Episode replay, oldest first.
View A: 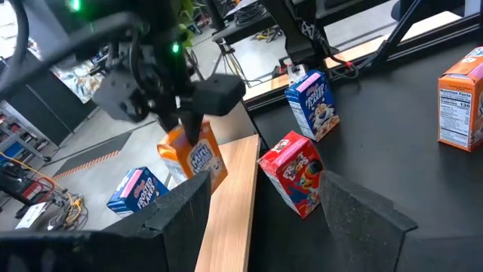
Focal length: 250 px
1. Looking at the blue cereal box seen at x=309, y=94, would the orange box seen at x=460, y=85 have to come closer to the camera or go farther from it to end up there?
farther
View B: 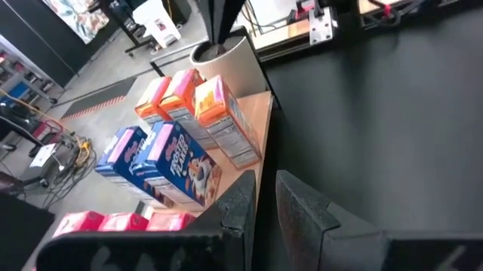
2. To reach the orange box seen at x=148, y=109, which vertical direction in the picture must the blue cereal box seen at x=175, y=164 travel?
up
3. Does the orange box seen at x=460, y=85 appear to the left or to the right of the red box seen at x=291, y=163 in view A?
right
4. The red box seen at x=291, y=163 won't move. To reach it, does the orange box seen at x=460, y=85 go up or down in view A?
down
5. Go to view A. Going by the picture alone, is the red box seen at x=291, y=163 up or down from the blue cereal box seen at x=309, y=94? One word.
down
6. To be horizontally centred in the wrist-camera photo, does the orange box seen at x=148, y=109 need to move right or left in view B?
right
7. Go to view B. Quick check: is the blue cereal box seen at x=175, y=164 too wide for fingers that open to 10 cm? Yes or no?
no
